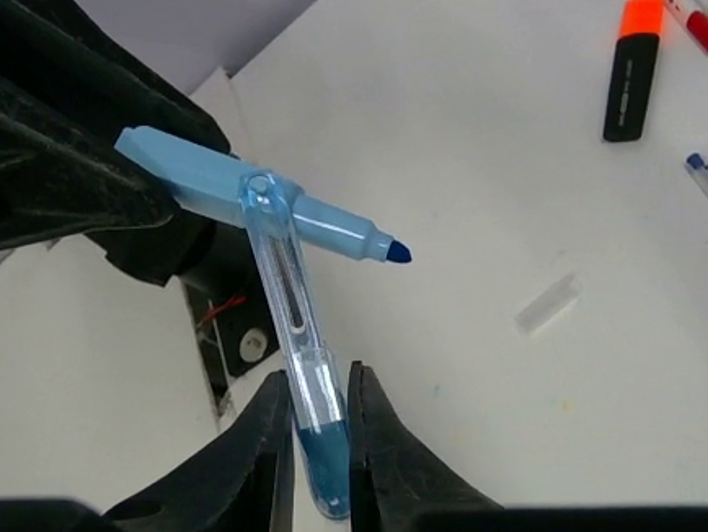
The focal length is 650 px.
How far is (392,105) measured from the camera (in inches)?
22.13

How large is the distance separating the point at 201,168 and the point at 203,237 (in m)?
0.352

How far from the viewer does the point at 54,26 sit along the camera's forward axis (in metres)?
0.171

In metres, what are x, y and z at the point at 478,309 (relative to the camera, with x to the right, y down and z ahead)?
(0.083, 0.029, 0.430)

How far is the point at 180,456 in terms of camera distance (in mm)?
536

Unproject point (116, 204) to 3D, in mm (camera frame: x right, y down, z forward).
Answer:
(-61, -16, 165)

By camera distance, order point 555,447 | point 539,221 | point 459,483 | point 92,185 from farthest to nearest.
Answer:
point 539,221 > point 555,447 > point 92,185 > point 459,483

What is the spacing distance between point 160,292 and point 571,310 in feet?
1.356

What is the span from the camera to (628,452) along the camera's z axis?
1.116 feet

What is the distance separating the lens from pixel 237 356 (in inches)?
21.21

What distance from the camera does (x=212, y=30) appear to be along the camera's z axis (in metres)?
0.717

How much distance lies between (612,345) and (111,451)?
454 mm

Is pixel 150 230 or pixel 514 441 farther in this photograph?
pixel 150 230

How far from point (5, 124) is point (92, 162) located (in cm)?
2.3

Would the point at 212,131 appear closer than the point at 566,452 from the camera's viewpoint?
Yes

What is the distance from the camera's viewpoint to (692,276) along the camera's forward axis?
0.360 meters

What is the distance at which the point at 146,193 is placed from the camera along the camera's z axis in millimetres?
157

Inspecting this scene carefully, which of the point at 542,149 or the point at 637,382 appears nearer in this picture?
the point at 637,382

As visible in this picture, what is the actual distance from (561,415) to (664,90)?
0.219 meters

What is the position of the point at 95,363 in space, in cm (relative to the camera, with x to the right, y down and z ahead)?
(-26.8, 10.1, 66.2)

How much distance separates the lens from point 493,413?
0.393 meters

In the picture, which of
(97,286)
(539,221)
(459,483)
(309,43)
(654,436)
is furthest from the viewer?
(97,286)

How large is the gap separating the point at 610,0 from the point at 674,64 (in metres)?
0.082
